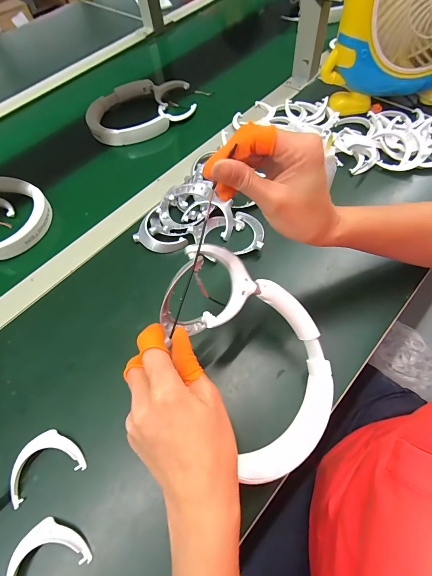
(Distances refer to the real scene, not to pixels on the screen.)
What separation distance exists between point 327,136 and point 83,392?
48.9 cm

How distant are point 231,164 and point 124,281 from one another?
242mm

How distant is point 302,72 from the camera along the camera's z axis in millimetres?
564

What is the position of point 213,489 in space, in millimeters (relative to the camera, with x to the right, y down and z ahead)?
(-1, 126, 186)

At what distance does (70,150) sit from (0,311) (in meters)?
0.34

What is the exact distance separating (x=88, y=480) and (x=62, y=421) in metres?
0.07

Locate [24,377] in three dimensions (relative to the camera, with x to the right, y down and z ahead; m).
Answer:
(-0.221, 0.103, 0.344)

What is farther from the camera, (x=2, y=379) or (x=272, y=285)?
(x=2, y=379)

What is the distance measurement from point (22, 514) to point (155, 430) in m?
0.21

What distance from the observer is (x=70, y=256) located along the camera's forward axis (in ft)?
1.37

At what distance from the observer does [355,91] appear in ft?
1.61

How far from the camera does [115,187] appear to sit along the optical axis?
58.2 cm

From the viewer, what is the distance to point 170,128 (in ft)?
1.79

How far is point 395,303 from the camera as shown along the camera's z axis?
1.188 ft

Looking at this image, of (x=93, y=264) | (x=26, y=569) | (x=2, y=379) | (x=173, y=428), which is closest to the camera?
(x=173, y=428)

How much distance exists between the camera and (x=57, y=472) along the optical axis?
291 mm

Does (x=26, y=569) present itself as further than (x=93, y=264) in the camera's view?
No

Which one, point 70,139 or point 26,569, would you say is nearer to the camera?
point 26,569

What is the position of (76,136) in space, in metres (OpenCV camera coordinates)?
(-0.257, -0.278, 0.547)

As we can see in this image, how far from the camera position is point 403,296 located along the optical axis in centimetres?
35.7

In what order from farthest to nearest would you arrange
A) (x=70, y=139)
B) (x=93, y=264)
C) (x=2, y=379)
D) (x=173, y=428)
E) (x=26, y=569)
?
(x=70, y=139) > (x=93, y=264) > (x=2, y=379) > (x=26, y=569) > (x=173, y=428)

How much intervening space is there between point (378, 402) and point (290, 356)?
23.0 cm

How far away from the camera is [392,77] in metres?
0.46
